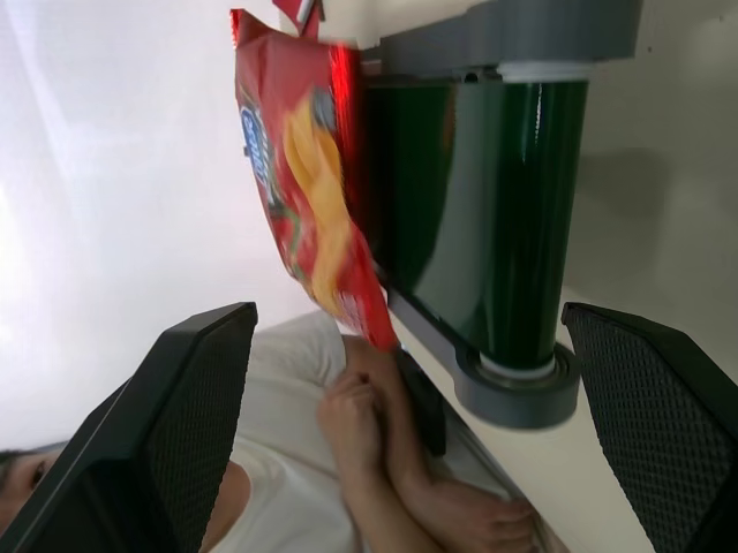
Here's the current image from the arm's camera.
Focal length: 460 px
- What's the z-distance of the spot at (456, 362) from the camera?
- The camera is 118mm from the spot at (456, 362).
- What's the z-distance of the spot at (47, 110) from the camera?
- The camera is 731mm from the spot at (47, 110).
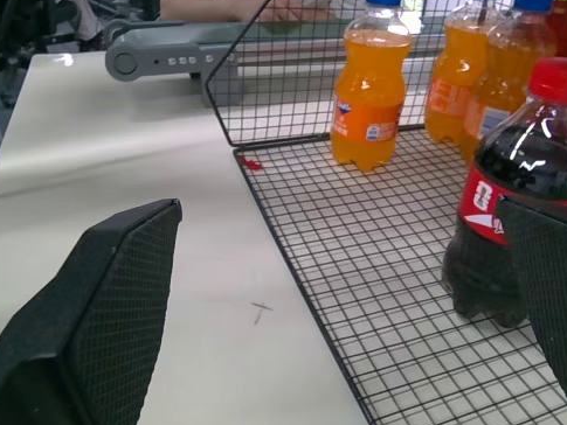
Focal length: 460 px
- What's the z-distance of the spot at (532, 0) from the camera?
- The camera is 349mm from the spot at (532, 0).
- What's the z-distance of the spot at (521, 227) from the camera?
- The camera is 90mm from the spot at (521, 227).
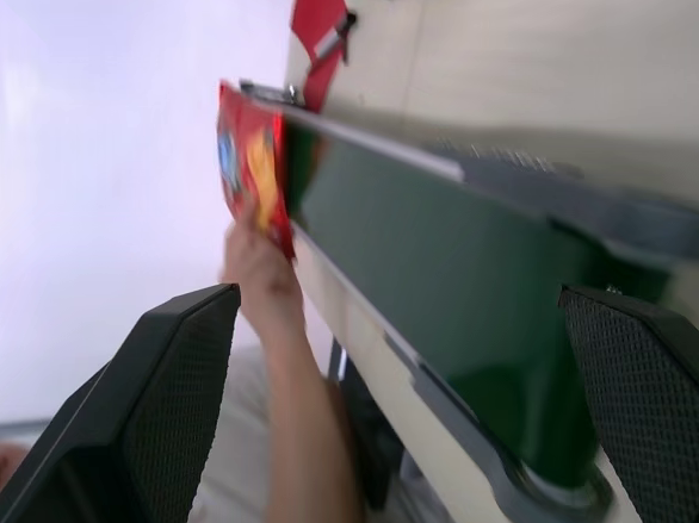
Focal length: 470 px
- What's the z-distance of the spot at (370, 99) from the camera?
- The camera is 440mm from the spot at (370, 99).
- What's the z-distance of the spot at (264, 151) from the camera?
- The camera is 451mm from the spot at (264, 151).
